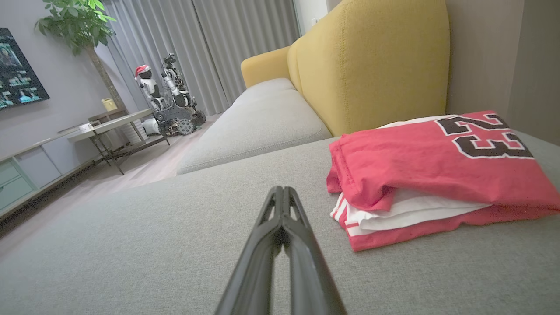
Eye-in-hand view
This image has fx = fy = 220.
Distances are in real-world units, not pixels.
As the crow flies, point (68, 101) to point (88, 38) is 0.81 metres.
The real-world distance between point (477, 222) and point (389, 220) is approximately 0.09 metres.
In the real scene, point (162, 152) and point (389, 22) are separated by 2.37 metres, point to point.
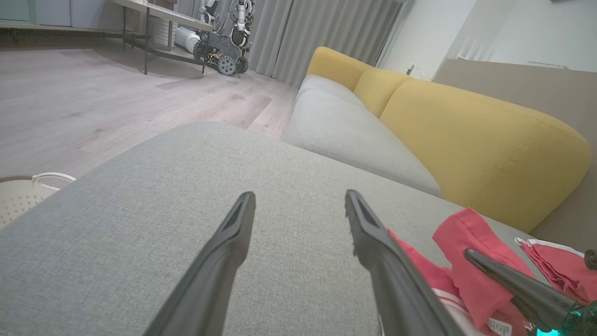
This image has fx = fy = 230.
As the crow flies, point (146, 209) to point (378, 114) is 1.78 metres.
The real-world distance between point (282, 314) and point (421, 204) is approximately 0.38 metres.
In the real scene, point (249, 97) and point (78, 282) are separated by 2.19 metres, point to point.
